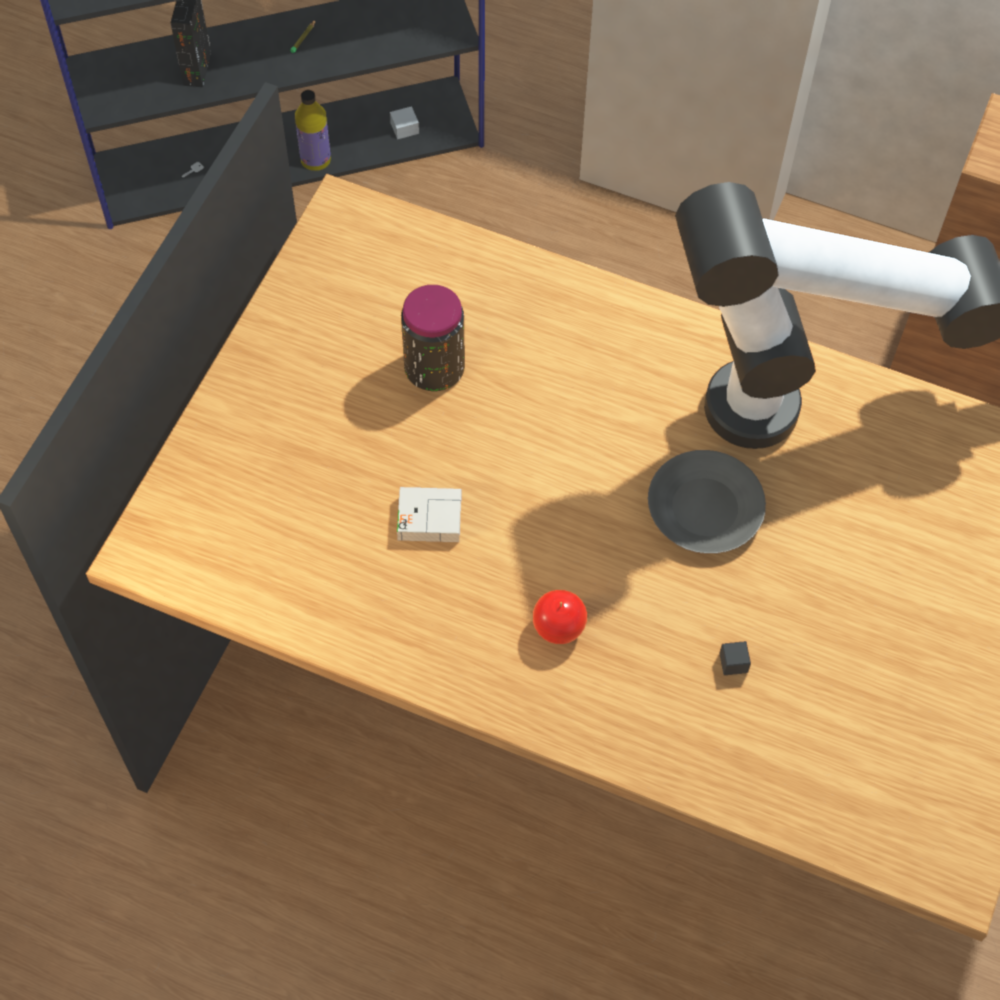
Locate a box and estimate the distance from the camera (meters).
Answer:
(429, 514), 2.386 meters

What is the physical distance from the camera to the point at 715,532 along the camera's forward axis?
2402 millimetres

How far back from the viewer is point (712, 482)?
243.9 centimetres

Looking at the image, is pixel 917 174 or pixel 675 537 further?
pixel 917 174

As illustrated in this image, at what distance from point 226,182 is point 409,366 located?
1.233ft

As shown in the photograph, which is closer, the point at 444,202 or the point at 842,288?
the point at 842,288

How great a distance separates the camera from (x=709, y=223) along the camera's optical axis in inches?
82.95

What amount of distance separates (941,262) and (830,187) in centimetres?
153.7

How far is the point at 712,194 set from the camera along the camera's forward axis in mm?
2120

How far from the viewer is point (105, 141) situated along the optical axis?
388.7 centimetres

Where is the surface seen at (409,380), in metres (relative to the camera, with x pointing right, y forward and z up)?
(-0.127, 2.512, 0.168)

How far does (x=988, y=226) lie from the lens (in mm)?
3117

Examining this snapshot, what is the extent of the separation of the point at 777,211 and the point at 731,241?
178.4 cm

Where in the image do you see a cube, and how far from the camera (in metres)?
(735, 658), 2.282 metres

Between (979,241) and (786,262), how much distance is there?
0.33 meters

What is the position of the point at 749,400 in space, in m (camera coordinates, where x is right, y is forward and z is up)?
(0.337, 2.414, 0.134)

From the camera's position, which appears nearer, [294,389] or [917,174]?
[294,389]

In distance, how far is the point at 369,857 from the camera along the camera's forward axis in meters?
3.12

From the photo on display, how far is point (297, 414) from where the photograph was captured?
2.49 m
